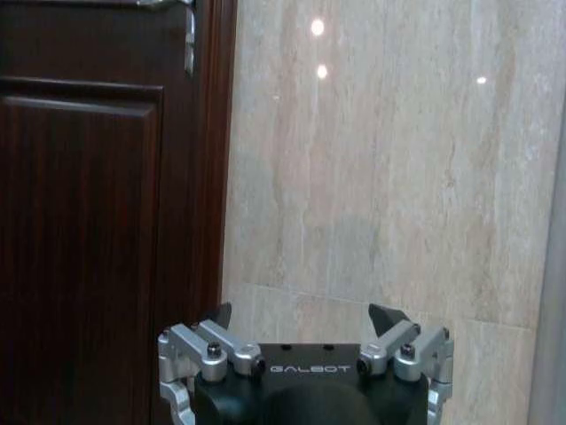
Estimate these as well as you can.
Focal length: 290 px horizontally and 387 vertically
From the viewpoint of this photo, the point at (x=176, y=66) is 0.608 m away.
When the point at (x=279, y=389) and the point at (x=232, y=78) are compared by distance to the camera, the closer is the point at (x=279, y=389).
From the viewpoint, the point at (x=87, y=45) is farther than the point at (x=211, y=49) by approximately 0.160 m.
The distance from the camera to the point at (x=101, y=57) comes out to 0.632 m.
The range from the camera to the point at (x=420, y=308) is 0.450 m.
